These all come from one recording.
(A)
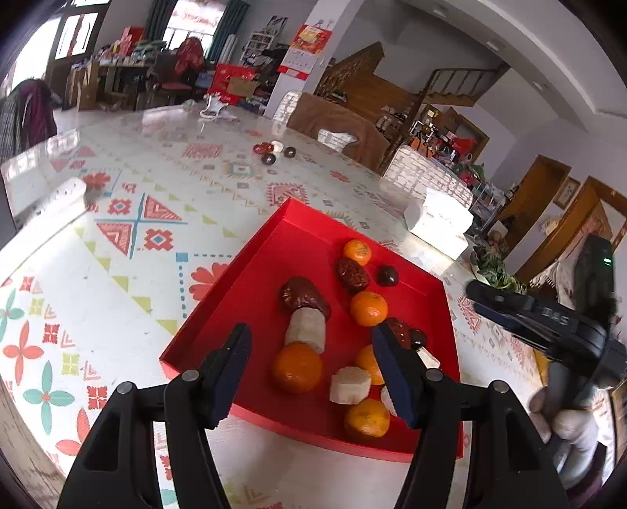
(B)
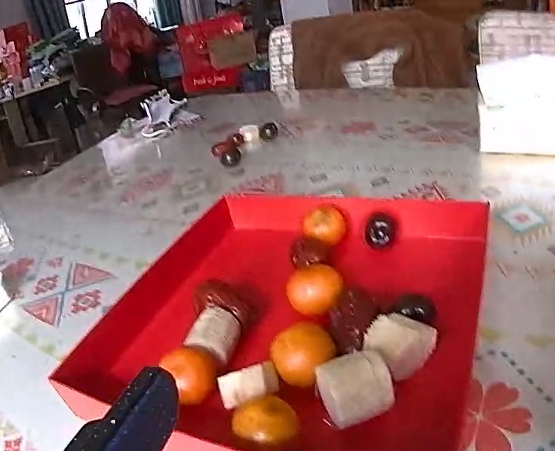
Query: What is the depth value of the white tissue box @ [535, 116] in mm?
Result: 420 millimetres
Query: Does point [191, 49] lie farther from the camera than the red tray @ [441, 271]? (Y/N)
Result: Y
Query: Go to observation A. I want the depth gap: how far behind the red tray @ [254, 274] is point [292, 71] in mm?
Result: 1684 millimetres
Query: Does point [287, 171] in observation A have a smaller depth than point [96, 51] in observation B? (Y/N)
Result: Y
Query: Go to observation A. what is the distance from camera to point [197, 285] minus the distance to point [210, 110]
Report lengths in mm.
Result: -331 millimetres
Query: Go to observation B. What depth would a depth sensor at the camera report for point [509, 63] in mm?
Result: 442 millimetres
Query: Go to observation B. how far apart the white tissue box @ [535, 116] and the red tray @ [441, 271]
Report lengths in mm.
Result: 244 millimetres
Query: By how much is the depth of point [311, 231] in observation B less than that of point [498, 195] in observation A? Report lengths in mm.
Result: 2610 millimetres
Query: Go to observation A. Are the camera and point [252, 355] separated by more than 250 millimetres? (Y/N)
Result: N
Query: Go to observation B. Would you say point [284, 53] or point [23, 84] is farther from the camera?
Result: point [23, 84]
